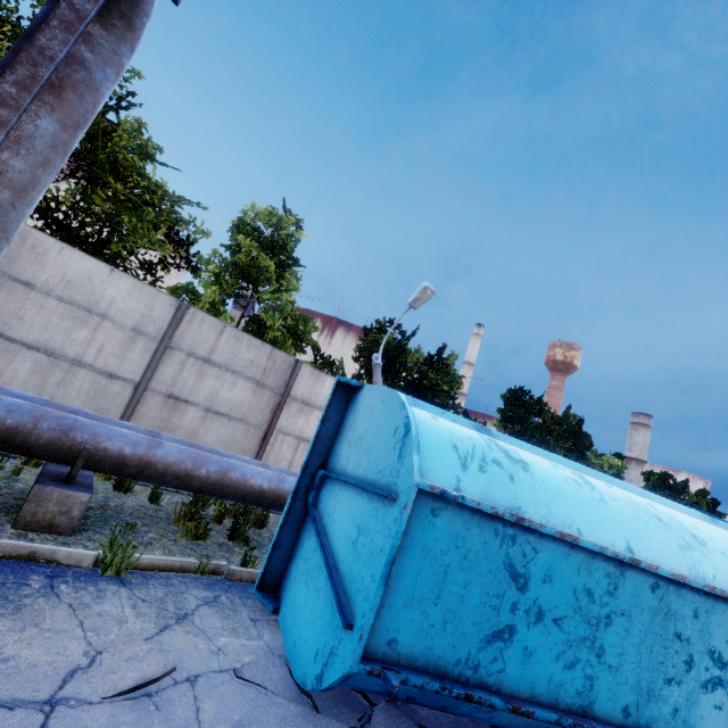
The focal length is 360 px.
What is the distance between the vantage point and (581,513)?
3.26m

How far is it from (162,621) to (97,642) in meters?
0.61

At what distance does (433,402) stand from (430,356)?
8.19 ft

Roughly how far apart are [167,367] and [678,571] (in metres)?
8.26

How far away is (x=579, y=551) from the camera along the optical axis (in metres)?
3.07

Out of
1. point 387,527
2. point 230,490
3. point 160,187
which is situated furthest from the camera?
point 160,187

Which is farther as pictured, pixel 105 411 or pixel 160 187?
pixel 160 187

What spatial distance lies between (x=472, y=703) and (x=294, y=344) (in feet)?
42.9

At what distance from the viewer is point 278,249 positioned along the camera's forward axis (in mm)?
14727

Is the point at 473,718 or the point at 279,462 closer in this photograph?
the point at 473,718

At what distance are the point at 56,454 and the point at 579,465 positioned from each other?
20.3 feet

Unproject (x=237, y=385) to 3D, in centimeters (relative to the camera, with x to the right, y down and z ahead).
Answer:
(-290, 48, 833)

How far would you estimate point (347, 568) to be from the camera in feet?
10.3

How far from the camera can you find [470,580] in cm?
287

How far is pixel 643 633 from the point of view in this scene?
3.12m

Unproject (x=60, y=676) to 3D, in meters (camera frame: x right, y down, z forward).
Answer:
(-2.04, 2.10, 2.45)

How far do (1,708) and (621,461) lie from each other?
109 feet

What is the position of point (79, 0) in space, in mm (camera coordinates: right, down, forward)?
(-1910, -2436, 2439)

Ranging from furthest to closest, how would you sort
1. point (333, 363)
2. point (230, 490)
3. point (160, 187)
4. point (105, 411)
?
point (333, 363) → point (160, 187) → point (105, 411) → point (230, 490)

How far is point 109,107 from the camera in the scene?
8.48 m

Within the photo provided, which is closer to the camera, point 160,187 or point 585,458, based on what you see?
point 160,187

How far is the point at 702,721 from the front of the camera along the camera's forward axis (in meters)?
3.16

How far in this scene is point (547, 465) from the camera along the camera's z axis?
3730 millimetres
